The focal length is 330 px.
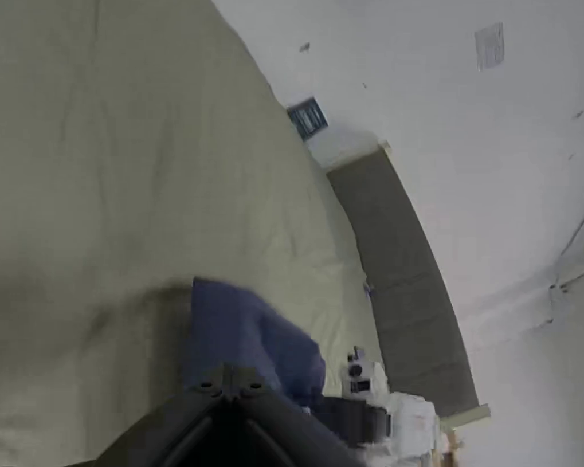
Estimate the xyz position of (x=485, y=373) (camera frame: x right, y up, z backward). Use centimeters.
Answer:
(349.5, -242.5, -483.4)

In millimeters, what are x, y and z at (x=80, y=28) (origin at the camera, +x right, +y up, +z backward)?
(-167, 172, -192)

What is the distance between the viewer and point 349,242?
1.132 meters

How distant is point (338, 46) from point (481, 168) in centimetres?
128.0

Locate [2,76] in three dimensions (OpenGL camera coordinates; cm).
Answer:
(-15.9, 9.1, -11.7)

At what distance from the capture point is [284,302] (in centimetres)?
42.0

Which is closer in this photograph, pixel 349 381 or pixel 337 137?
pixel 349 381

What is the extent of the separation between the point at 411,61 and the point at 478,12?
1.239 ft

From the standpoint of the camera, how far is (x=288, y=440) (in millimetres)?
68

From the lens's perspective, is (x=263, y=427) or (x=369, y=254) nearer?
(x=263, y=427)

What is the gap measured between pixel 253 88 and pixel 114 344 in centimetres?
74.5

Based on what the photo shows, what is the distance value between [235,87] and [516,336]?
6.286m

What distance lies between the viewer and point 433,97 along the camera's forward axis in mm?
1335

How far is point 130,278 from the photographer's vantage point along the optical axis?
181 mm

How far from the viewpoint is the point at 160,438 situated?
2.55 inches

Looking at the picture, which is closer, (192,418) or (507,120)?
(192,418)

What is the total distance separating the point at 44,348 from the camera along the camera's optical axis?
0.369 ft

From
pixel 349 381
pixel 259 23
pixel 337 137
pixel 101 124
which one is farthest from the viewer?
pixel 337 137

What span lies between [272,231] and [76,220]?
332mm

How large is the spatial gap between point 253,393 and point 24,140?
0.554ft

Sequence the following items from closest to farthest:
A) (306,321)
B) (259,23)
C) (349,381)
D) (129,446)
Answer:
(129,446)
(349,381)
(306,321)
(259,23)

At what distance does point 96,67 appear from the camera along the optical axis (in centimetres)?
20.2

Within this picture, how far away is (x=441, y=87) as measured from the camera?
4.248 feet
